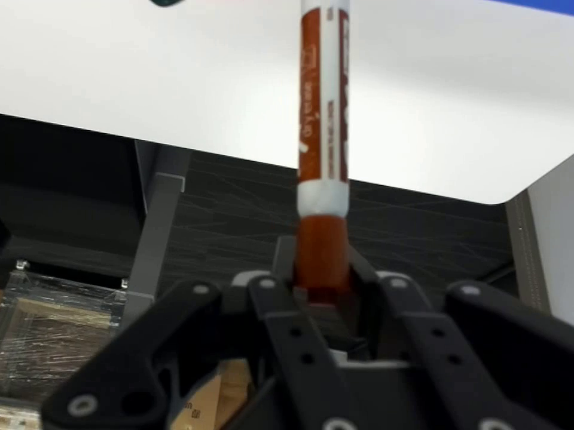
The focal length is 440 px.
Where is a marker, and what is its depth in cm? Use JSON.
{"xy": [324, 95], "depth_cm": 15.6}
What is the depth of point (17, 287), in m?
3.269
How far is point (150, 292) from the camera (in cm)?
91.1
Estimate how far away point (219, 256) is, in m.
2.663
